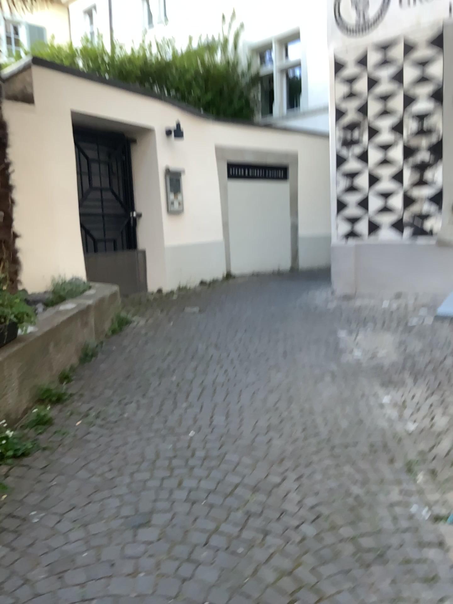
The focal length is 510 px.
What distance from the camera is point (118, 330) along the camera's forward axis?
491 cm

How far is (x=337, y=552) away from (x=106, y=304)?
11.0ft

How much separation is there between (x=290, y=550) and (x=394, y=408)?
1.47 meters

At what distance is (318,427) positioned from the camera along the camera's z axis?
112 inches

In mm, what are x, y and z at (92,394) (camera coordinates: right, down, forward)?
(-880, 650, 3338)

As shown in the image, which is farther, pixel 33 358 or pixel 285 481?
pixel 33 358

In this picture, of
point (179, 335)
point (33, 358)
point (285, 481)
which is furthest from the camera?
point (179, 335)

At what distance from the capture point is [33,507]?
2.10 m

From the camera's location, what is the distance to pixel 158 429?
2816mm

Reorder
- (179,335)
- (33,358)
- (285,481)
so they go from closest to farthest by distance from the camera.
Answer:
(285,481) → (33,358) → (179,335)

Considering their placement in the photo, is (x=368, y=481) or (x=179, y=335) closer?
(x=368, y=481)

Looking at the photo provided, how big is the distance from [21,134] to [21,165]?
261 millimetres

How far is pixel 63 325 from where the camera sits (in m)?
3.58

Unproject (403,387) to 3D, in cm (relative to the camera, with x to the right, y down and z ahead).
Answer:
(119, 61, 338)

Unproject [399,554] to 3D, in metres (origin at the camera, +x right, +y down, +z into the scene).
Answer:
(0.63, 0.95, 1.85)

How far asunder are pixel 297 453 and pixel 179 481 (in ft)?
2.08

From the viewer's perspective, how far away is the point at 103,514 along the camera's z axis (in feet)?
6.74

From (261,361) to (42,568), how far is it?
2463 mm

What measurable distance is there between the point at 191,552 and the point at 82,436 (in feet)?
3.69

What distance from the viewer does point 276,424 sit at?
9.45 feet

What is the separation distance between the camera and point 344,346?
433cm

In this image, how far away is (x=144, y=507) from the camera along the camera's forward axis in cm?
210
